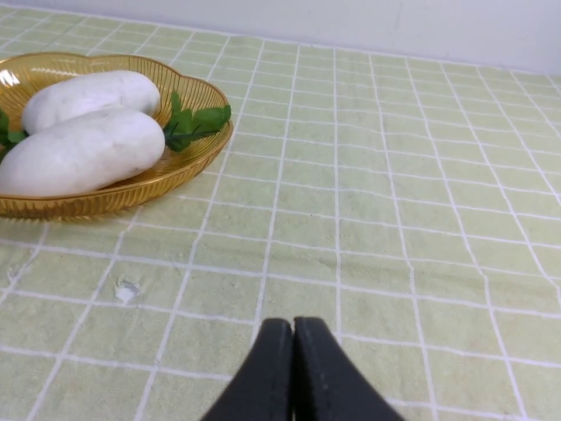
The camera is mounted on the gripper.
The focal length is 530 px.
The photo places the spot at 423,235 at a depth of 39.9 cm.
The spot at 333,317 has a depth from the camera of 31.8 cm.
The distance of the spot at 76,330 from the spot at 490,38 is about 65.6 cm.
The camera's distance to the spot at 490,38 is greater than its distance to the spot at 76,330 by 43.3 cm.
Of the spot at 7,323 and the spot at 124,222, the one with the larger depth is the spot at 124,222.
The distance between the lens and the spot at 23,385 is 25.9 cm.
